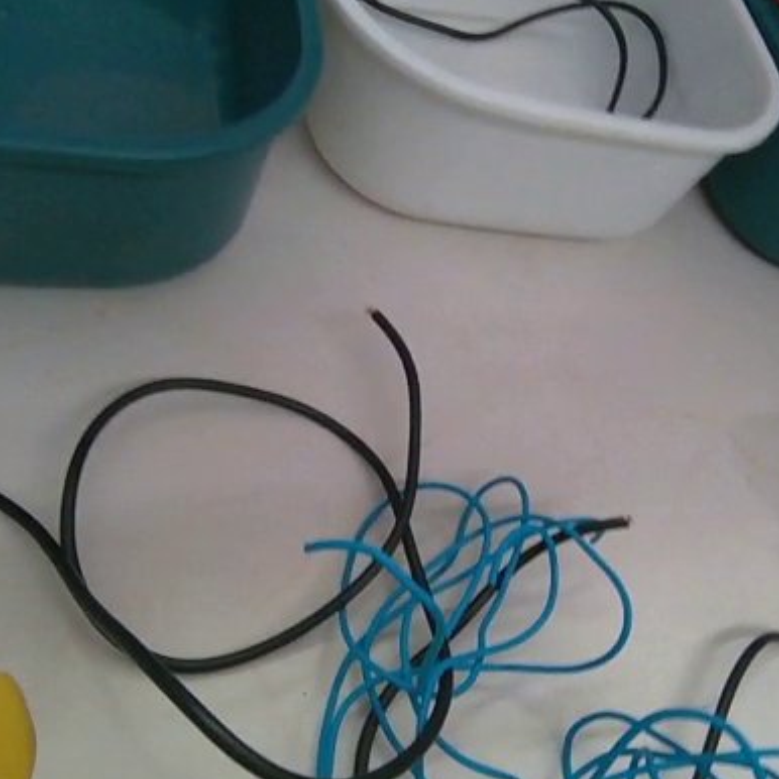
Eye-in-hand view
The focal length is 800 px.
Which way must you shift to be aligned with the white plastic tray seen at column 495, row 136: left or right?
right

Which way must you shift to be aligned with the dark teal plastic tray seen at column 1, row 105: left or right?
left

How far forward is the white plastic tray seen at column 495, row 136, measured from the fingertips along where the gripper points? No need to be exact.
17 cm

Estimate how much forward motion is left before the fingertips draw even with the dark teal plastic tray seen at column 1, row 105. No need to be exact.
18 cm

